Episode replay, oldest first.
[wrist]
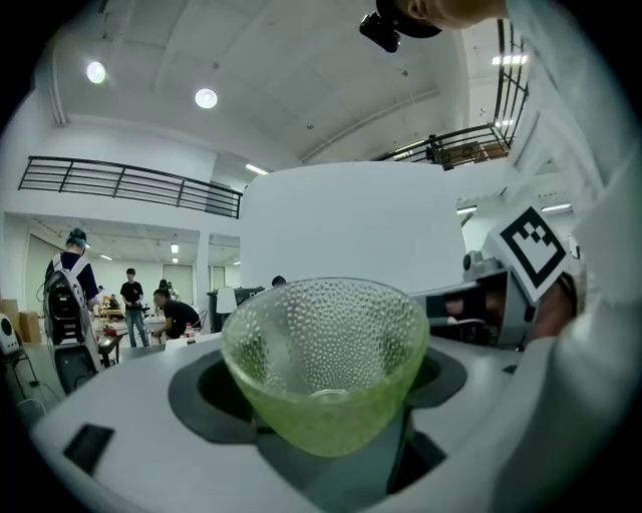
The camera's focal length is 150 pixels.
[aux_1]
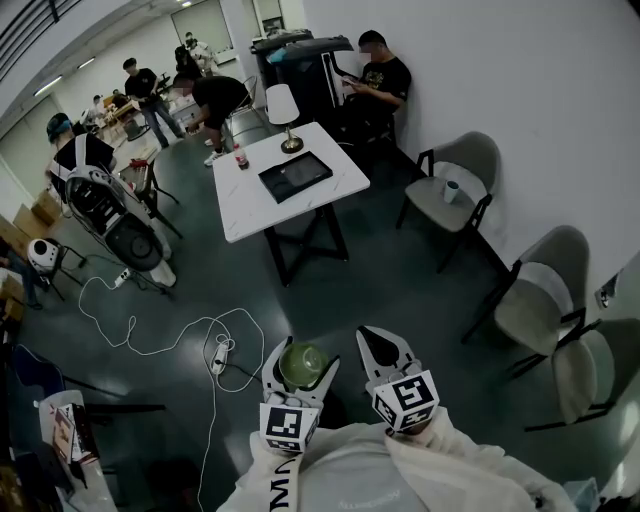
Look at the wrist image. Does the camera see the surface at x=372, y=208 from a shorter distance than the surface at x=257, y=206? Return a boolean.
true
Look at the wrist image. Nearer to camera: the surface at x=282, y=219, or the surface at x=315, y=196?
surface at x=315, y=196
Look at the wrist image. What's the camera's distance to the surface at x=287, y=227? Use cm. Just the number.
230
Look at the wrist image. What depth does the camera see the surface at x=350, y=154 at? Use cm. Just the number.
548
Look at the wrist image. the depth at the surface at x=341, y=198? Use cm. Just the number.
172
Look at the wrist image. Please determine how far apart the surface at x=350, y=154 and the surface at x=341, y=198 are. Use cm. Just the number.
524
